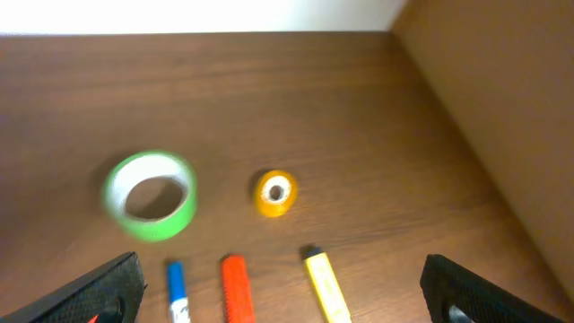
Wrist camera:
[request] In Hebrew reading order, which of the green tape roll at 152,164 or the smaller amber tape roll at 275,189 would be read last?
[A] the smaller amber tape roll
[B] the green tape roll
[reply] [B]
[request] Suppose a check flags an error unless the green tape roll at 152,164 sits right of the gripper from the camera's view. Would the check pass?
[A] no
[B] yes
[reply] [A]
